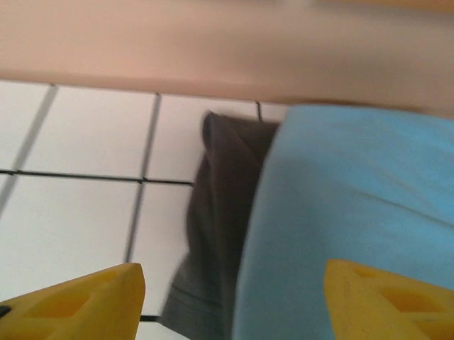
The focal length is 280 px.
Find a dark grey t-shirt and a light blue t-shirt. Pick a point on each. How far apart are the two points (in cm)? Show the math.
Dark grey t-shirt: at (220, 213), depth ≈ 18.3 cm
Light blue t-shirt: at (355, 213), depth ≈ 19.3 cm
Offset across the image ≈ 9.3 cm
Depth offset = 19.3 - 18.3 = 1.0 cm
Distance = √(offset across the image² + depth offset²) = √(9.3² + 1.0²) = 9.4 cm
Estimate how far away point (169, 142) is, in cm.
24.9
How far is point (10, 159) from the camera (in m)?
0.23
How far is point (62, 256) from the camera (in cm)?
19.3
